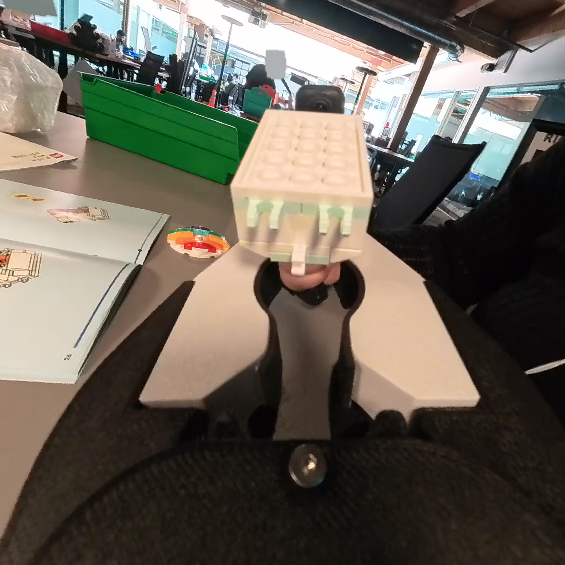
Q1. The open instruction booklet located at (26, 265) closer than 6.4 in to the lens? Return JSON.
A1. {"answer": false}

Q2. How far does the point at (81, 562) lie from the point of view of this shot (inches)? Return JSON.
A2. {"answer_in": 1.9}

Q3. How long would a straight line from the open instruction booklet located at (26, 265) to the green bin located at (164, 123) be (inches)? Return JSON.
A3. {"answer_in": 15.5}

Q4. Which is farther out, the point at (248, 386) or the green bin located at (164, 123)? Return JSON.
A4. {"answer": "green bin located at (164, 123)"}

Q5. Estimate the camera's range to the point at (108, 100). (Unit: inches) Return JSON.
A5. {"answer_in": 20.7}

